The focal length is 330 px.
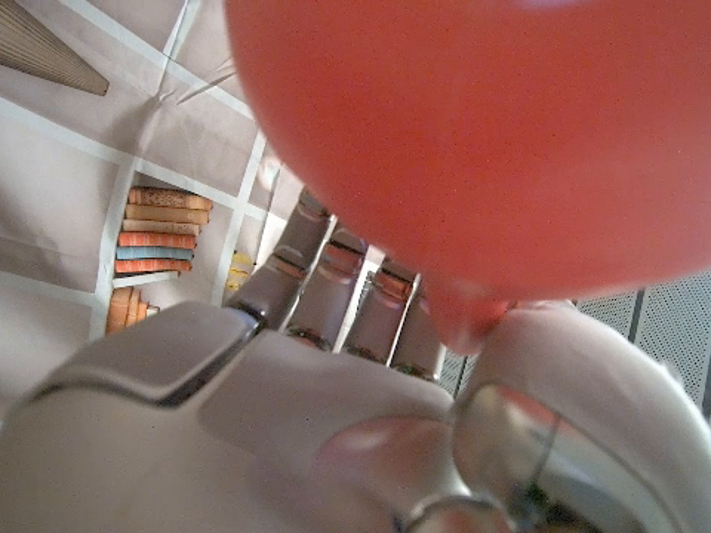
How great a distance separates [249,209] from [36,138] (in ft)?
0.854

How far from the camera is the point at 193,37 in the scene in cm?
54.6

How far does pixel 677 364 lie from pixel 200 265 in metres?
1.248

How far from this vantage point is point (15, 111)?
45.0 centimetres

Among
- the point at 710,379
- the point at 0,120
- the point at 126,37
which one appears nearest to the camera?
the point at 0,120

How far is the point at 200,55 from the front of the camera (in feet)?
1.819

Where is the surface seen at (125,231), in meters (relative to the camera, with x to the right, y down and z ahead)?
(-0.337, -0.046, 0.527)

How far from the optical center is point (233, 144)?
0.576m

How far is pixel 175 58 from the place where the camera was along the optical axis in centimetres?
53.9

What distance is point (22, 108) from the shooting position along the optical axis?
45.4 centimetres

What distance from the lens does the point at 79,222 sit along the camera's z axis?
49.2cm

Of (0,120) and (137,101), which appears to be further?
(137,101)

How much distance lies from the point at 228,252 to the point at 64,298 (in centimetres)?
21.1

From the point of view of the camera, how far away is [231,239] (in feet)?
1.879

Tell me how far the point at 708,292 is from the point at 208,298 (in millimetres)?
1318

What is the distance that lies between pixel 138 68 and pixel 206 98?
0.088m

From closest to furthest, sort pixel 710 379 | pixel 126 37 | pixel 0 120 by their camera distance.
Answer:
pixel 0 120 → pixel 126 37 → pixel 710 379

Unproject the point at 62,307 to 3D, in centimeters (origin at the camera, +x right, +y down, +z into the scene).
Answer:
(-39.3, 5.3, 48.8)

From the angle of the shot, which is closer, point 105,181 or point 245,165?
point 105,181

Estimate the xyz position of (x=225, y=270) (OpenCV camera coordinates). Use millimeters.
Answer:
(-212, 7, 574)

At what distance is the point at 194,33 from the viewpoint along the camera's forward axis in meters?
0.546

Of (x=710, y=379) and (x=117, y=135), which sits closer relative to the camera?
(x=117, y=135)

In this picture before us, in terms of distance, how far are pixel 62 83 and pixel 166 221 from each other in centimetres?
19.0
